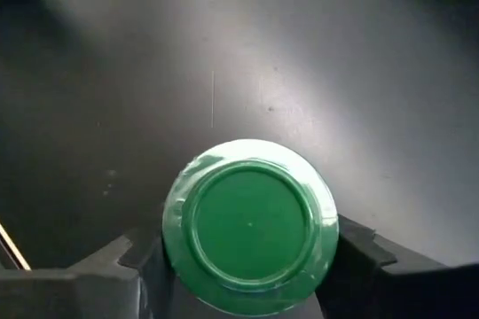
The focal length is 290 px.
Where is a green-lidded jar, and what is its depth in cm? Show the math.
Location: (250, 220)
Edge pixels: (163, 227), (337, 227)
Size in pixels = 337 - 163 = 174 px
Actual size ≈ 4.6 cm
Depth = focal length × actual size / size in pixels = 290 × 4.6 / 174 = 7.7 cm
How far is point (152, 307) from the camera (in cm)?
7.3
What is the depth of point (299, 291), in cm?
7.2
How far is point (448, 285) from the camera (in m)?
0.044
